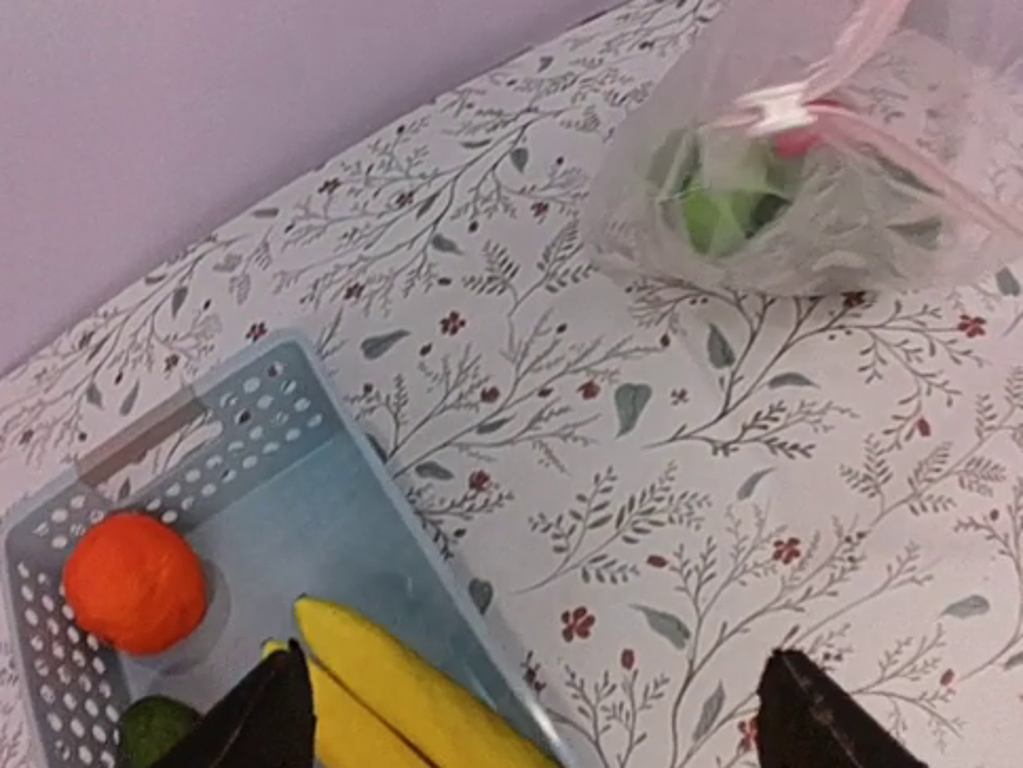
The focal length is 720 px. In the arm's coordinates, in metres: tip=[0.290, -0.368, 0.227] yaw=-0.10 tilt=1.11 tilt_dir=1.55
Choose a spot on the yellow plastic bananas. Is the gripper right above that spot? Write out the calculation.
Yellow plastic bananas: at (436, 733)
Spot straight below the gripper: (615, 763)
Gap right in the image ≈ -0.071 m
Gap up in the image ≈ 0.011 m
Image right, in the arm's axes = (cos(yaw), sin(yaw)) = (cos(-0.10), sin(-0.10)) = (0.995, -0.100)
Image up, in the arm's axes = (-sin(yaw), cos(yaw)) = (0.100, 0.995)
Move = gap right × image right + gap up × image up = -0.071 × (0.995, -0.100) + 0.011 × (0.100, 0.995) = (-0.070, 0.018) m
Goal = tip + move = (0.290, -0.368) + (-0.070, 0.018) = (0.220, -0.350) m
Length of the move = √((-0.070)² + 0.018²) = 0.072 m
Lined up (within 0.02 m)? 0.072 ≥ 0.02, so no
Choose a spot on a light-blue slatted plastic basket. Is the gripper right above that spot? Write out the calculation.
Light-blue slatted plastic basket: at (60, 534)
Spot straight below the gripper: (615, 763)
Gap right in the image ≈ -0.288 m
Gap up in the image ≈ 0.090 m
Image right, in the arm's axes = (cos(yaw), sin(yaw)) = (cos(-0.10), sin(-0.10)) = (0.995, -0.100)
Image up, in the arm's axes = (-sin(yaw), cos(yaw)) = (0.100, 0.995)
Move = gap right × image right + gap up × image up = -0.288 × (0.995, -0.100) + 0.090 × (0.100, 0.995) = (-0.278, 0.118) m
Goal = tip + move = (0.290, -0.368) + (-0.278, 0.118) = (0.012, -0.250) m
Length of the move = √((-0.278)² + 0.118²) = 0.302 m
Lined up (within 0.02 m)? 0.302 ≥ 0.02, so no
